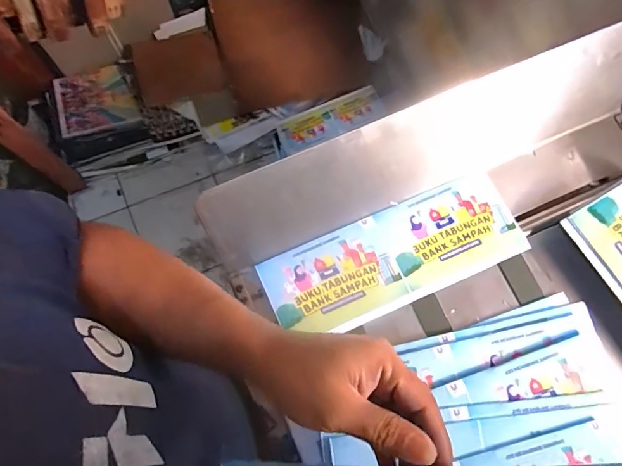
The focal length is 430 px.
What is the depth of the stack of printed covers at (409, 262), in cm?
51.5
